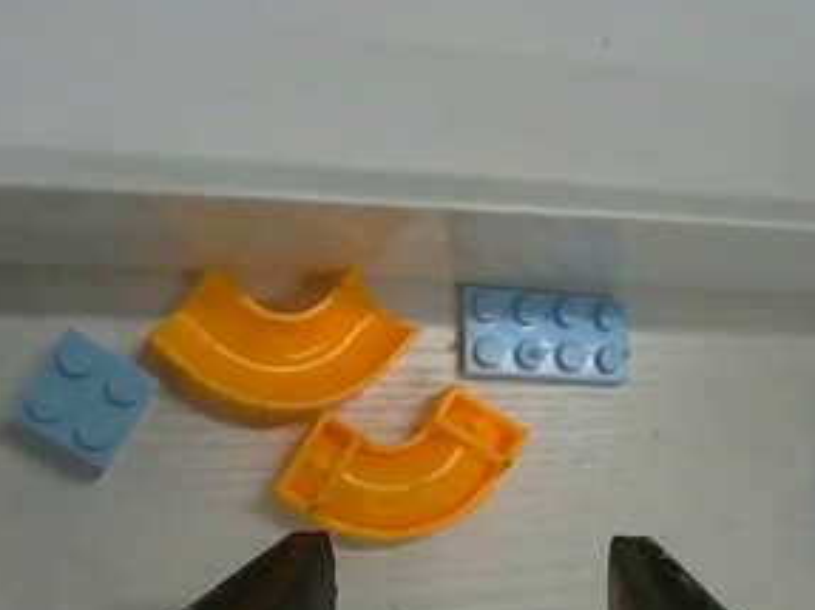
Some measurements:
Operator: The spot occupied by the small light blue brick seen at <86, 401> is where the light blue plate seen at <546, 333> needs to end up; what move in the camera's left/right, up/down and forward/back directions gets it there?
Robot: Left by 0.069 metres / down by 0.013 metres / back by 0.036 metres
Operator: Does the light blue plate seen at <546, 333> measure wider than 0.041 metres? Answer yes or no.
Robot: No
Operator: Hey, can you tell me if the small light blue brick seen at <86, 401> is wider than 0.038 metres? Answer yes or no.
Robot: No
